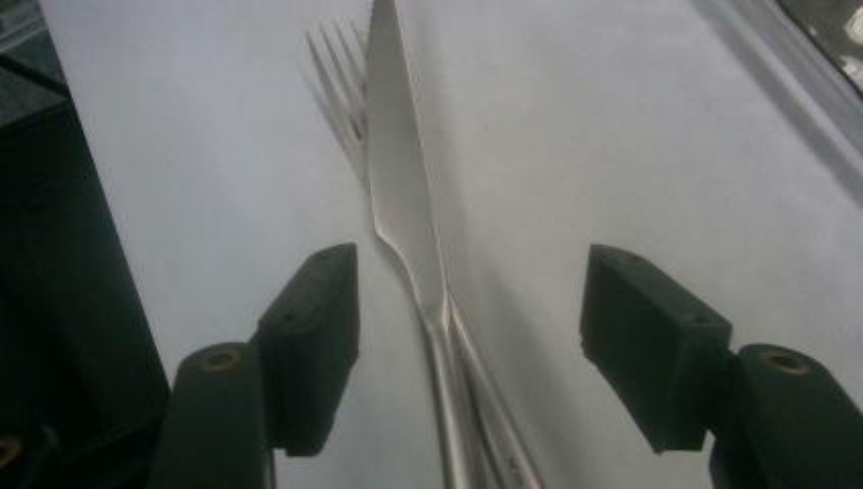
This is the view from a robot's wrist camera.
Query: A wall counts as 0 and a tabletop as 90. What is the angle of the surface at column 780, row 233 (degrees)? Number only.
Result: 90
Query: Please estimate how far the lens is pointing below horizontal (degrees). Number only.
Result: 77
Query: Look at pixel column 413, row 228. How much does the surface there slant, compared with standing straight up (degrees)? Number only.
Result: 79
